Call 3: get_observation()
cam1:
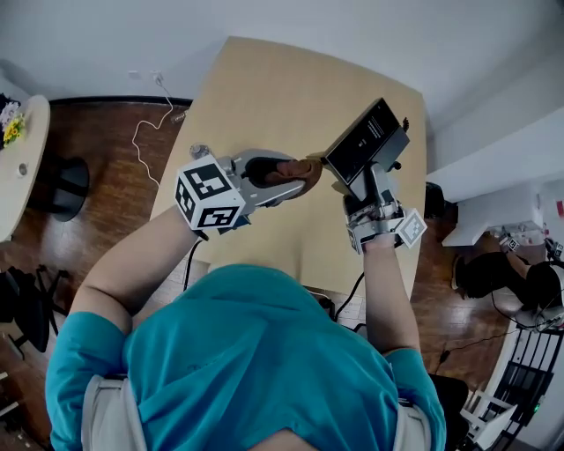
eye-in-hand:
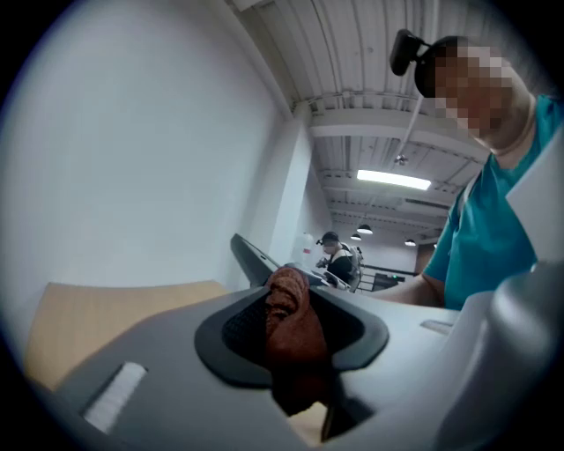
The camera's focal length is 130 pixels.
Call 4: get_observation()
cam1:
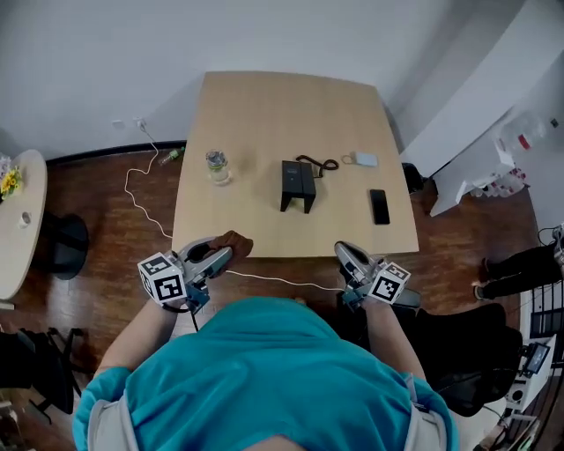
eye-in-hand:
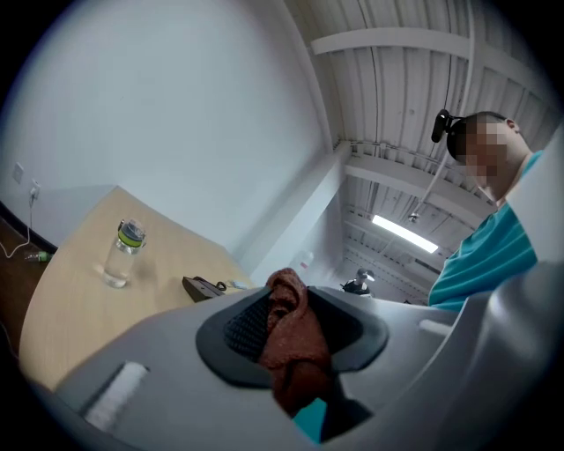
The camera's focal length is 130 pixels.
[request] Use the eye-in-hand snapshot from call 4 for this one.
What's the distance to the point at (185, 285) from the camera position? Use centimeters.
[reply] 37.1 centimeters
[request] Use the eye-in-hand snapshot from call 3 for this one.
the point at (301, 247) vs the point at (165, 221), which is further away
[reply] the point at (301, 247)
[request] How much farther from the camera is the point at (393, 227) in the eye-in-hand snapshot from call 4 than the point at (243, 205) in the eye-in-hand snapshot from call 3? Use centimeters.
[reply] 60.1 centimeters
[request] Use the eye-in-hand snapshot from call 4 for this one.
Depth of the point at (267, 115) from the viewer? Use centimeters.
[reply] 91.1 centimeters
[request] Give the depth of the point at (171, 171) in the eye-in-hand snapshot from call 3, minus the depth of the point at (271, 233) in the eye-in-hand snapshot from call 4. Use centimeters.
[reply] -87.8 centimeters
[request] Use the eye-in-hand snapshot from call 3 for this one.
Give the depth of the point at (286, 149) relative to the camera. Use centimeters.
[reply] 119.0 centimeters
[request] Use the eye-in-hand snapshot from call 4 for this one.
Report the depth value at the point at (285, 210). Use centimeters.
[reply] 147.1 centimeters
